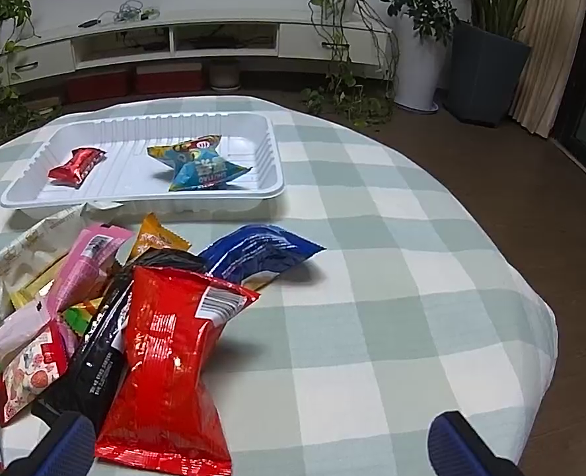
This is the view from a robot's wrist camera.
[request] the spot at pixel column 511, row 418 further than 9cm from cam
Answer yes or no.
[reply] yes
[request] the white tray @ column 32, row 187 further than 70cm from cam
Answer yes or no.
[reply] no
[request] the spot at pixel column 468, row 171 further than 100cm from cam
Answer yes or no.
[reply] yes
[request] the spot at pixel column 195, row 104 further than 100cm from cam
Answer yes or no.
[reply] no
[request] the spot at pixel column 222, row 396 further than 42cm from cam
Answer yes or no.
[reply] no
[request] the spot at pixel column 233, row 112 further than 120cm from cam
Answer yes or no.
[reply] no
